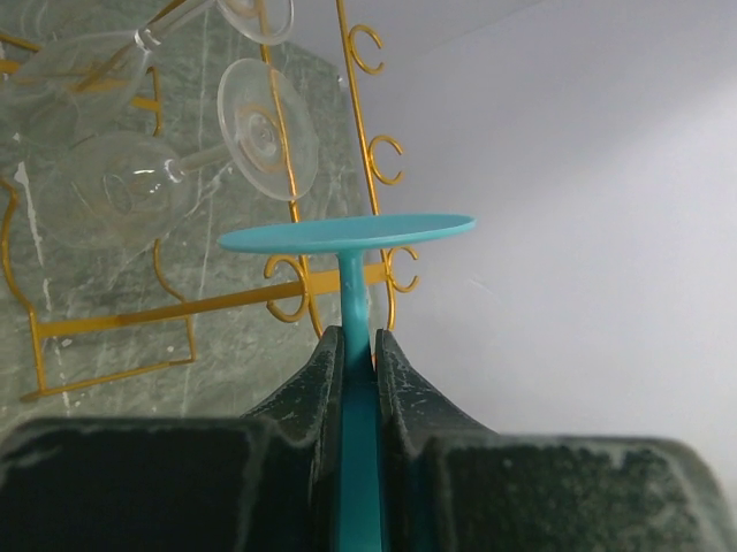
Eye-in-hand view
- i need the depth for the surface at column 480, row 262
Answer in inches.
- around 33.7in
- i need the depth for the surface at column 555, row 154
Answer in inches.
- around 30.3in
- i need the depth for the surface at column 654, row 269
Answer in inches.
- around 28.0in
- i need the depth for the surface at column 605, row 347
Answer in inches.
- around 29.9in
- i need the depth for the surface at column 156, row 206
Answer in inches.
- around 10.7in
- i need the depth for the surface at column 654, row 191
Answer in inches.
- around 27.6in
